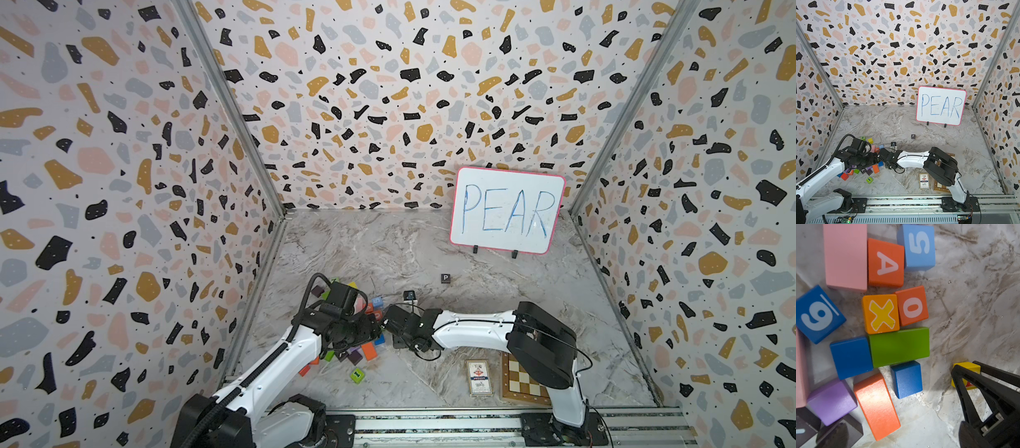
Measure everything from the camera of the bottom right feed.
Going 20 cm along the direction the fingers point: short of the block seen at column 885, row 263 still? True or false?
false

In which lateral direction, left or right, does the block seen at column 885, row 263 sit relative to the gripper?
left

